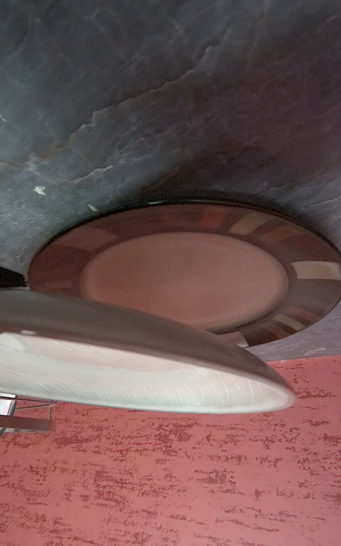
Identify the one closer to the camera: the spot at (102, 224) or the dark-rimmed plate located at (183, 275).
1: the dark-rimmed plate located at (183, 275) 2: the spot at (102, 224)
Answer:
2: the spot at (102, 224)
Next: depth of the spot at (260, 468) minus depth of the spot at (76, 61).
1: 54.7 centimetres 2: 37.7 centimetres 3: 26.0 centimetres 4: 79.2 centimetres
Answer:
3: 26.0 centimetres
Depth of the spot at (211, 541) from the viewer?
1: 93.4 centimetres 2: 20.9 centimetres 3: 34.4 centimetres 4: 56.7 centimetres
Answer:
3: 34.4 centimetres
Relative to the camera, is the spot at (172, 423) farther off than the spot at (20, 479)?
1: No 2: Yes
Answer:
1: No
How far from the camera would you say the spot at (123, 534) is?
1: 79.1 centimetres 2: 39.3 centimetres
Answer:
2: 39.3 centimetres
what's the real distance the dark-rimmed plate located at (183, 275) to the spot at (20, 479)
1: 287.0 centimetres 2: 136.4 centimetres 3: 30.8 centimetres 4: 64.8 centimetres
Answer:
4: 64.8 centimetres
